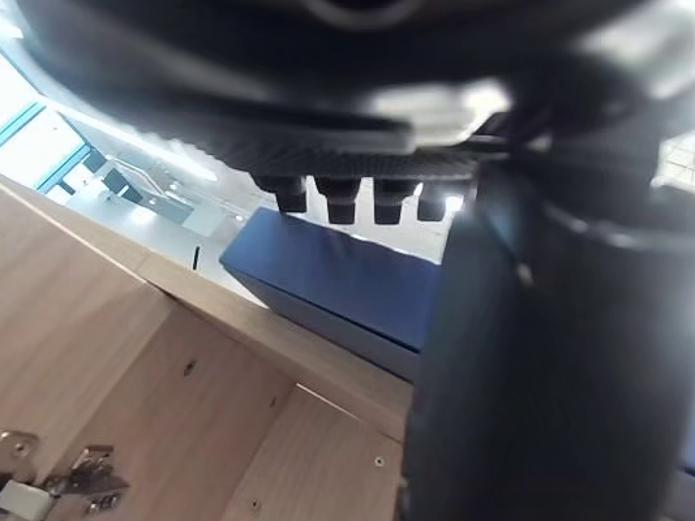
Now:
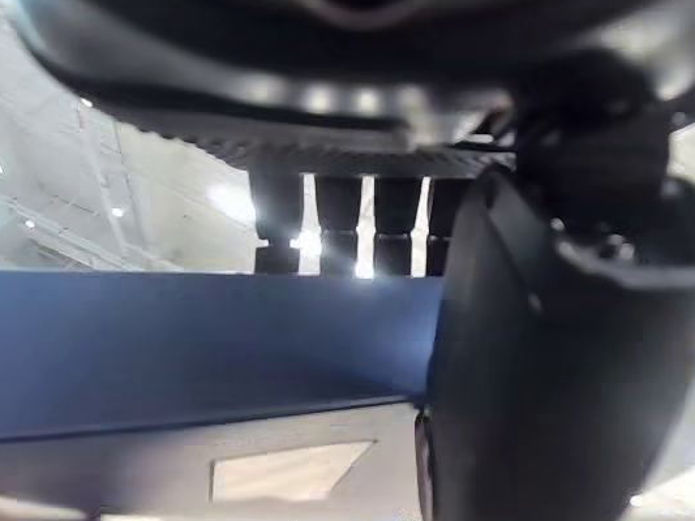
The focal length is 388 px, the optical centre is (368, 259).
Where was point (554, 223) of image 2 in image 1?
moved
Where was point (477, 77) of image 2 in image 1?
on the gripper
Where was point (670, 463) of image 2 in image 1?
out of view
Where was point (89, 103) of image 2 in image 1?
on the gripper
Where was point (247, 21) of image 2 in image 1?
on the gripper
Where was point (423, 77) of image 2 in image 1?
on the gripper
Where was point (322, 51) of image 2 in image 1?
on the gripper
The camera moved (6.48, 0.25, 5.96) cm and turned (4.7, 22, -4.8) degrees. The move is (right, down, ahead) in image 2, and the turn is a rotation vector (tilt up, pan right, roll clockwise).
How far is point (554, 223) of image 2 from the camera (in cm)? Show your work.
Match in image 1: it moved, so can't triangulate
Estimated depth ≈ 4.7 cm
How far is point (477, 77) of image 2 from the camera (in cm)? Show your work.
Match in image 1: it moves with the camera, so can't triangulate
Estimated depth ≈ 4.8 cm
